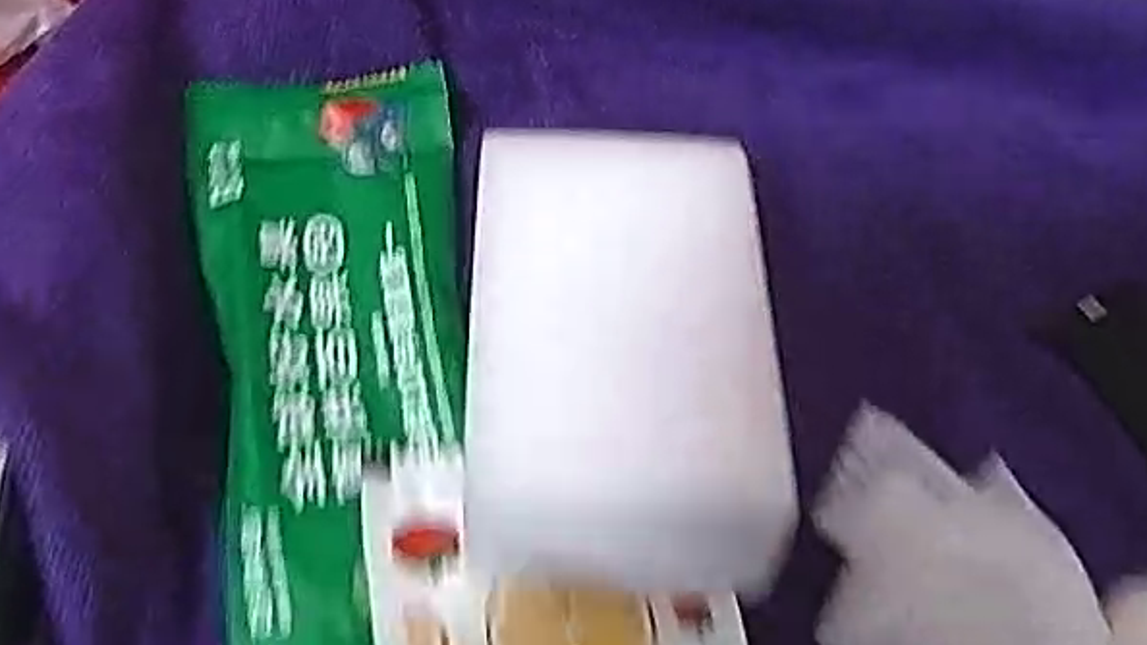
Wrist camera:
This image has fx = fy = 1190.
<question>Okay, and how long is the white foam block?</question>
<answer>~81 mm</answer>
<question>The purple towel and the white foam block: which of them is farther from the lens?</question>
<answer>the purple towel</answer>
<question>From the purple towel located at (979, 149), how far is the white foam block located at (626, 445)?</question>
<answer>~136 mm</answer>
<question>I need the width of the white foam block.</question>
<answer>~49 mm</answer>
